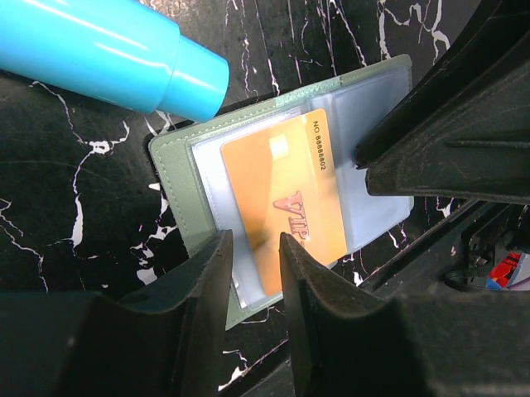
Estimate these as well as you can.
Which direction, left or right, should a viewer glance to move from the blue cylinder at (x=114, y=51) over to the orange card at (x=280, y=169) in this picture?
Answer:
Right.
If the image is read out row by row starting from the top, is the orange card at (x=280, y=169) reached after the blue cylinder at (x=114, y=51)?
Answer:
Yes.
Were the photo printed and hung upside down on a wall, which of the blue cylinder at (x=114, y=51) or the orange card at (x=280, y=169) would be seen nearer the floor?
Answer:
The blue cylinder.
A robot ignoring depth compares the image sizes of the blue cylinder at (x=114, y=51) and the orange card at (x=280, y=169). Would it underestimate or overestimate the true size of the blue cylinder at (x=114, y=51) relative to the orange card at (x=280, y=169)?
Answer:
Overestimate.
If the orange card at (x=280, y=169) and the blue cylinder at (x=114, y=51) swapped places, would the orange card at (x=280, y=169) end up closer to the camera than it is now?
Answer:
Yes.
